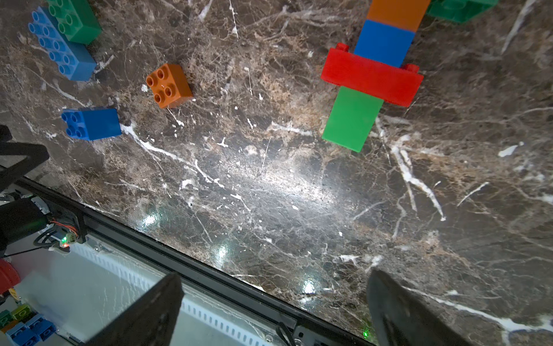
1. real length of the blue brick located at 384,41? Tell me briefly.
close to 0.031 m
2. Of the blue brick located at 384,41 and the blue square located at 91,125, which one is farther from the camera? Answer in a sentence.
The farther one is the blue square.
